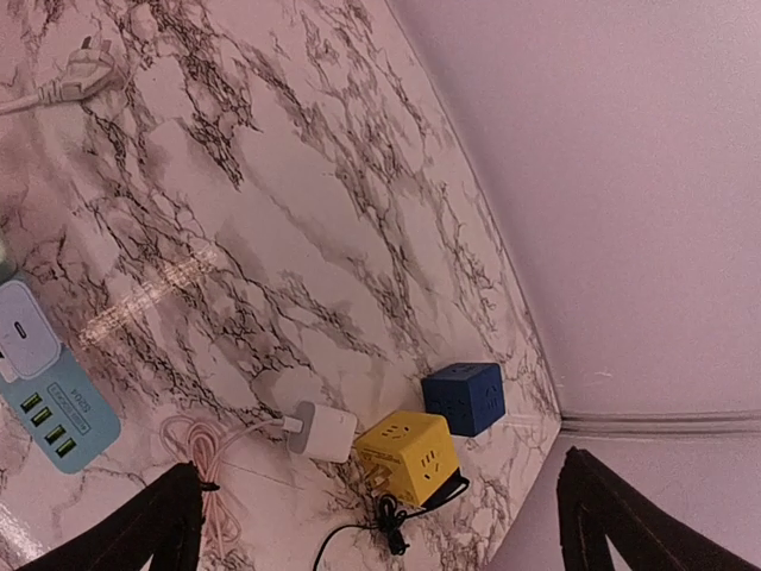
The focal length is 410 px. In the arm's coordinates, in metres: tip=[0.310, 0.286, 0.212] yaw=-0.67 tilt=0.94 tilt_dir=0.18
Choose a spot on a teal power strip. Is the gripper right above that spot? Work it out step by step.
Teal power strip: pixel (54, 399)
Spot straight below the gripper: (167, 408)
Offset right in the picture ≈ -0.075 m
Offset up in the picture ≈ 0.007 m
Picture right, in the arm's axes = (cos(yaw), sin(yaw)) = (cos(-0.67), sin(-0.67)) = (0.784, -0.621)
Picture up, in the arm's axes = (-sin(yaw), cos(yaw)) = (0.621, 0.784)
Move = offset right × picture right + offset up × picture up = -0.075 × (0.784, -0.621) + 0.007 × (0.621, 0.784) = (-0.054, 0.052) m
Target = tip + move = (0.310, 0.286) + (-0.054, 0.052) = (0.256, 0.338) m
Length of the move = √((-0.054)² + 0.052²) = 0.075 m
Lined up (within 0.02 m)? 0.075 ≥ 0.02, so no
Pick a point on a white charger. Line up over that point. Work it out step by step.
White charger: pixel (321, 428)
Spot straight below the gripper: (167, 408)
Offset right in the picture ≈ 0.107 m
Offset up in the picture ≈ -0.016 m
Picture right, in the arm's axes = (cos(yaw), sin(yaw)) = (cos(-0.67), sin(-0.67)) = (0.784, -0.621)
Picture up, in the arm's axes = (-sin(yaw), cos(yaw)) = (0.621, 0.784)
Move = offset right × picture right + offset up × picture up = 0.107 × (0.784, -0.621) + (-0.016) × (0.621, 0.784) = (0.074, -0.079) m
Target = tip + move = (0.310, 0.286) + (0.074, -0.079) = (0.384, 0.207) m
Length of the move = √(0.074² + (-0.079)²) = 0.108 m
Lined up to begin with (within 0.02 m)? 0.108 ≥ 0.02, so no
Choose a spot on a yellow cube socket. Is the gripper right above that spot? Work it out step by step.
Yellow cube socket: pixel (408, 457)
Spot straight below the gripper: (167, 408)
Offset right in the picture ≈ 0.166 m
Offset up in the picture ≈ -0.042 m
Picture right, in the arm's axes = (cos(yaw), sin(yaw)) = (cos(-0.67), sin(-0.67)) = (0.784, -0.621)
Picture up, in the arm's axes = (-sin(yaw), cos(yaw)) = (0.621, 0.784)
Move = offset right × picture right + offset up × picture up = 0.166 × (0.784, -0.621) + (-0.042) × (0.621, 0.784) = (0.104, -0.136) m
Target = tip + move = (0.310, 0.286) + (0.104, -0.136) = (0.414, 0.150) m
Length of the move = √(0.104² + (-0.136)²) = 0.171 m
Lined up (within 0.02 m)? 0.171 ≥ 0.02, so no
